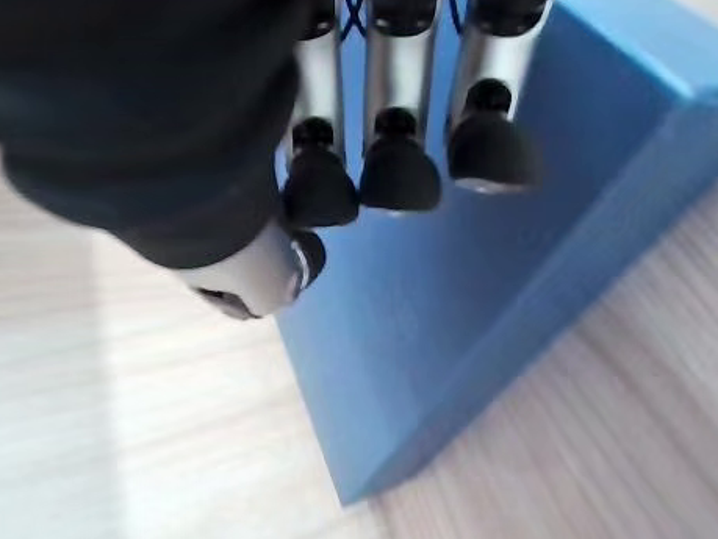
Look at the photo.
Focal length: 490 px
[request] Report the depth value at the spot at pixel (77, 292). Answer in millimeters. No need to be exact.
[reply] 327
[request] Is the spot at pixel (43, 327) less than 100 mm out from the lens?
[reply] no
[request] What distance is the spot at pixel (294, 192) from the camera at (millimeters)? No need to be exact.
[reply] 122
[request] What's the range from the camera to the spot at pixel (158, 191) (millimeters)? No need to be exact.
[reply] 64
